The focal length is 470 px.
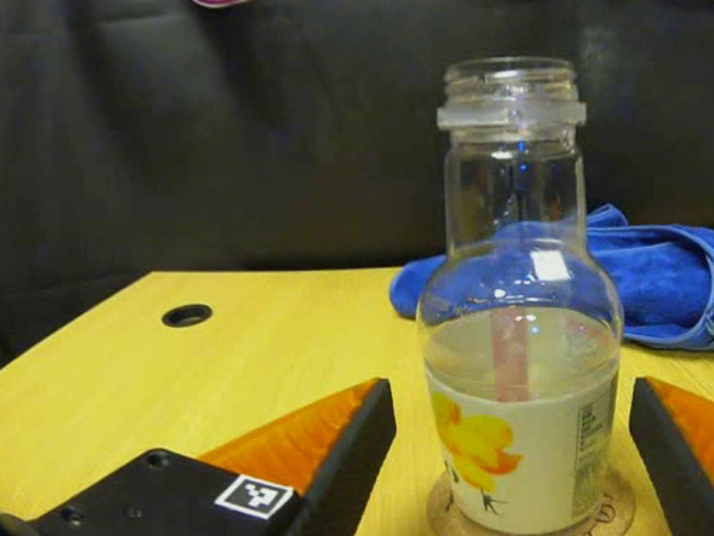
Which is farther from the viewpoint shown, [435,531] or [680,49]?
[680,49]

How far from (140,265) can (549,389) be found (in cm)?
55.3

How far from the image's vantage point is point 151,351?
357 mm

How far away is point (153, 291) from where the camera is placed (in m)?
0.490

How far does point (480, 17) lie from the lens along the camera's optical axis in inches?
13.74

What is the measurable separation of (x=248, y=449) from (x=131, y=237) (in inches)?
19.16

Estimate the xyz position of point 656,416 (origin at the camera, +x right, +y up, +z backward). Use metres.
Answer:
(0.083, -0.056, -0.109)

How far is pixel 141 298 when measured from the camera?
476 mm

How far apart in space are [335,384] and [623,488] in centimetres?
18.7

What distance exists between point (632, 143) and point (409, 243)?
26.0 centimetres

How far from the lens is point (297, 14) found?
378 mm

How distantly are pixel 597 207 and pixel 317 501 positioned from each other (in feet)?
1.419

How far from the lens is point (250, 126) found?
440 millimetres

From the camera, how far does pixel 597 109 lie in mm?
366

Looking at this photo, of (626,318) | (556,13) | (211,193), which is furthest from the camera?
(211,193)

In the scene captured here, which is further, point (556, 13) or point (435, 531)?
point (556, 13)

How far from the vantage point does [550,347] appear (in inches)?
3.84

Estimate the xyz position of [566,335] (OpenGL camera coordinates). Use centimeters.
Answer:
(4.7, -1.9, -9.7)

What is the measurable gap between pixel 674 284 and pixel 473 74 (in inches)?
9.39

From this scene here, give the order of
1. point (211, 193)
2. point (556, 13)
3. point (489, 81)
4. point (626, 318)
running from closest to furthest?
point (489, 81) → point (626, 318) → point (556, 13) → point (211, 193)

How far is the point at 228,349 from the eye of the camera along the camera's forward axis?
13.83 inches

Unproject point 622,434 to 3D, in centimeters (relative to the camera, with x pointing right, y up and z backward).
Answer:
(12.0, -10.0, -18.5)

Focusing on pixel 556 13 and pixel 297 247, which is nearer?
pixel 556 13
